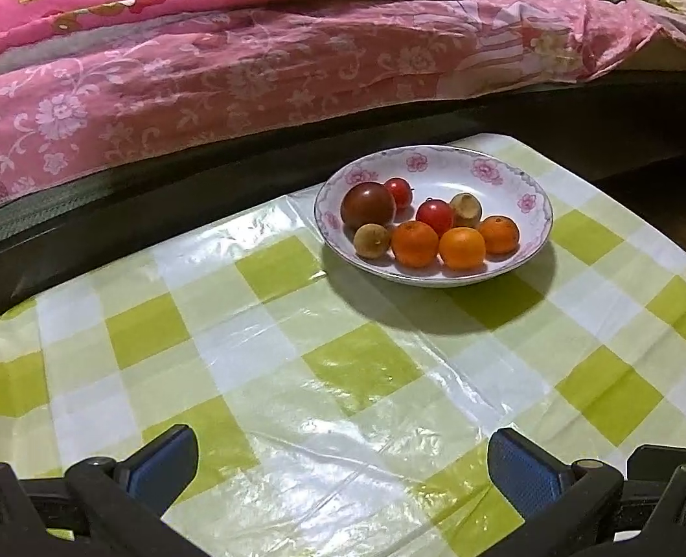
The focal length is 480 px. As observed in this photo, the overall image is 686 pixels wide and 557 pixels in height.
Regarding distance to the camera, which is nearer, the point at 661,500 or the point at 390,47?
the point at 661,500

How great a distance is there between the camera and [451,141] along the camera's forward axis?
0.49 m

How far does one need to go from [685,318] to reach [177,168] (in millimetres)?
433

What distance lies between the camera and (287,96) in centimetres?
41.0

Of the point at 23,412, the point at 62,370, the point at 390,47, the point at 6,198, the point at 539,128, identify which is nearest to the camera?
the point at 23,412

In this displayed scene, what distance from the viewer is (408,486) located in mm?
232

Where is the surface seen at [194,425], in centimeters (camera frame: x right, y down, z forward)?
(-8.9, 8.6, 26.7)

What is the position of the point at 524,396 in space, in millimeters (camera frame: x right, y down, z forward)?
(109, 69, 267)

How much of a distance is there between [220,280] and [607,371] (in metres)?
0.29

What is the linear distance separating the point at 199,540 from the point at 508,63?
1.741ft

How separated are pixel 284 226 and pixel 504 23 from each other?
1.108 ft

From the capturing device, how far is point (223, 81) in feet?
1.24

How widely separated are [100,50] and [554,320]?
0.42 meters

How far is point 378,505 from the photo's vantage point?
0.22 meters

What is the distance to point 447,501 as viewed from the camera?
22.3cm

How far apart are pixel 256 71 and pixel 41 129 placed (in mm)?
189

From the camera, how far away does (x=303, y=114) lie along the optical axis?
0.42m

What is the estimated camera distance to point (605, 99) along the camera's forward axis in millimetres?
579

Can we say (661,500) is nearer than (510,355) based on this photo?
Yes

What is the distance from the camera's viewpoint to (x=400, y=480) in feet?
0.77

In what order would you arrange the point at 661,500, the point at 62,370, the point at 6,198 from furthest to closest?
the point at 6,198 → the point at 62,370 → the point at 661,500

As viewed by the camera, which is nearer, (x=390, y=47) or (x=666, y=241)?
(x=666, y=241)

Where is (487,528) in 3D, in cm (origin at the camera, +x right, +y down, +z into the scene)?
(7.2, 12.3, 20.8)
